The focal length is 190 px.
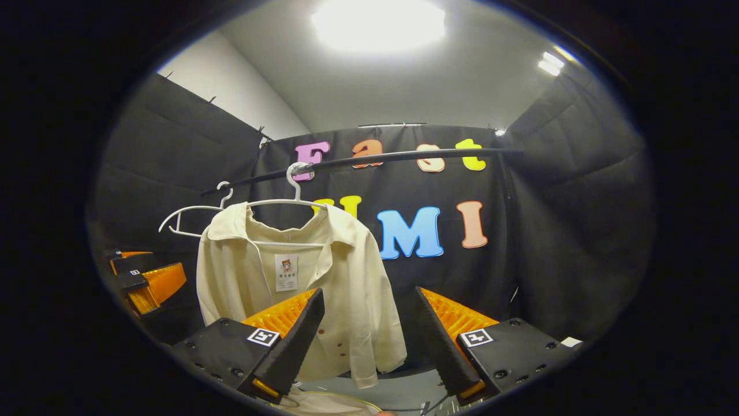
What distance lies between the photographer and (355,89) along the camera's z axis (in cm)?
190.9

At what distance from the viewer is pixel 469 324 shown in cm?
7.7

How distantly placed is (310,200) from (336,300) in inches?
31.91

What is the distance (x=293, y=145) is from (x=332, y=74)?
4.547ft

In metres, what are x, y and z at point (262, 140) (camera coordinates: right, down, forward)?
(-0.921, -0.697, 1.271)

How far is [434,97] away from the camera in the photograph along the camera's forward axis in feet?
6.419

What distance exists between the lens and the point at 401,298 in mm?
812

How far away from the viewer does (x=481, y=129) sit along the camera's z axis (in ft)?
3.527

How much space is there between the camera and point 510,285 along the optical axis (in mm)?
725

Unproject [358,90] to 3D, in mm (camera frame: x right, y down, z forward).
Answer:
(-161, -1794, 1916)

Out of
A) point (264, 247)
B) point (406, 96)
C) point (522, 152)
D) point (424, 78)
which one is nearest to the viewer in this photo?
point (264, 247)

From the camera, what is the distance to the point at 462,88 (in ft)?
5.464

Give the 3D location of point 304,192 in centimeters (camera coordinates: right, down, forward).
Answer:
(-40.9, -14.1, 108.0)

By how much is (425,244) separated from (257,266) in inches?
30.64

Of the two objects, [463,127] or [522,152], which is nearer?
[522,152]

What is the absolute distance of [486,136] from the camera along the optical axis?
1.042m

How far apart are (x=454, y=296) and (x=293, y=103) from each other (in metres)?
3.071

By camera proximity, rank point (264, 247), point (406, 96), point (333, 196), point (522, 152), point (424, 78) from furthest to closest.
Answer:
point (406, 96)
point (424, 78)
point (333, 196)
point (522, 152)
point (264, 247)

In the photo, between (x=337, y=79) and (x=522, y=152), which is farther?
(x=337, y=79)

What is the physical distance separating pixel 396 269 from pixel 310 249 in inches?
23.81

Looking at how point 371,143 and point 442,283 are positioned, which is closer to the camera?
point 442,283

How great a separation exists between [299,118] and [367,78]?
1362mm

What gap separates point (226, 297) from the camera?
22.0cm
